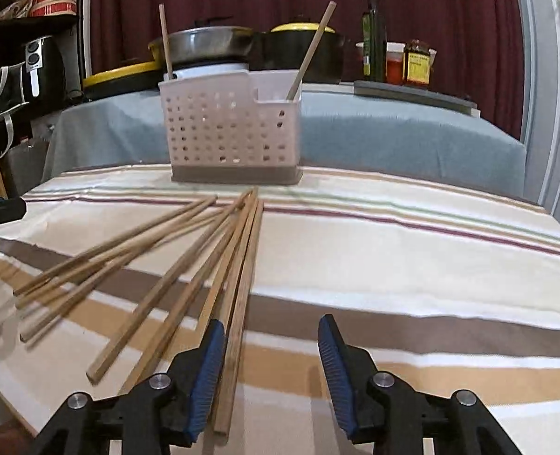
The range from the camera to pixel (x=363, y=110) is 50.7 cm.
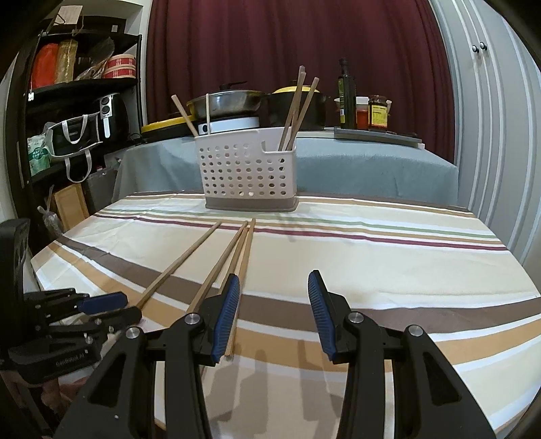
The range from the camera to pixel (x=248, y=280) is 21.2 cm.
